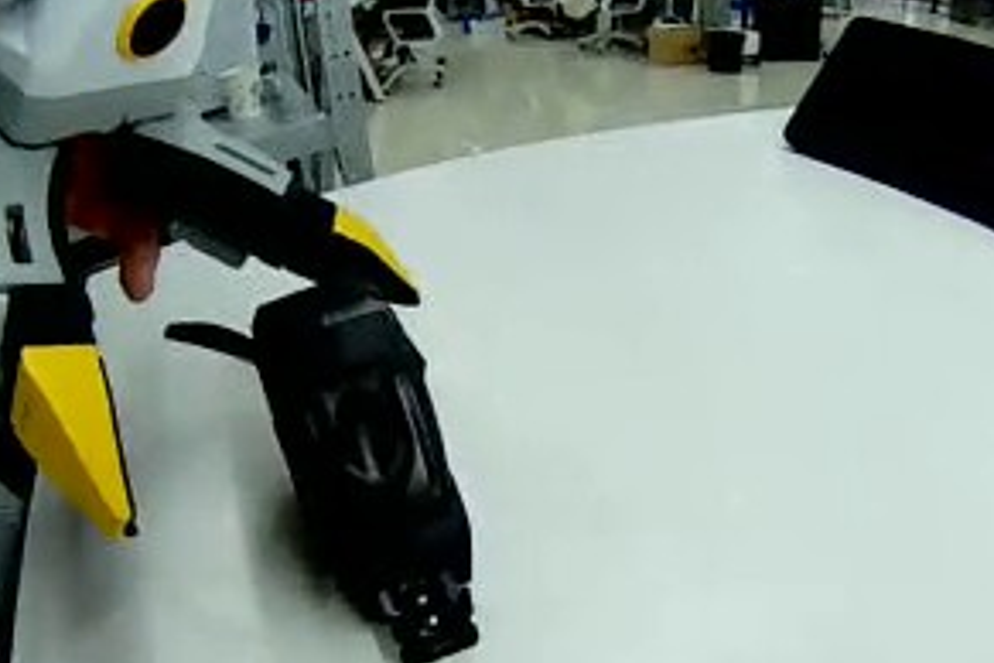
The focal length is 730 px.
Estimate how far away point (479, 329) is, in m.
0.347
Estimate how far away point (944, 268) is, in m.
0.381
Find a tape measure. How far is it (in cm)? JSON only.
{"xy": [353, 442], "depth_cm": 19.0}
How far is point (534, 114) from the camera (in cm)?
328.1
